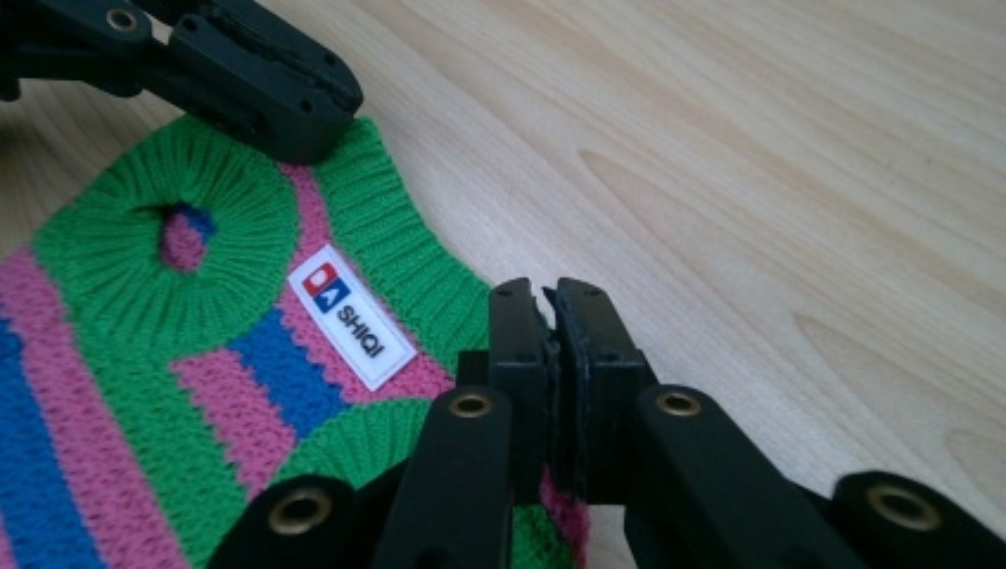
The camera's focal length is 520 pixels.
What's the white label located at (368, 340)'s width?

About 1.3 centimetres across.

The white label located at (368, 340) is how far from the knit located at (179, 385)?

Around 4.1 centimetres, point to point.

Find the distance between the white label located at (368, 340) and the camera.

Approximately 10.9 centimetres.

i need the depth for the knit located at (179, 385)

Maybe 10.7 centimetres.

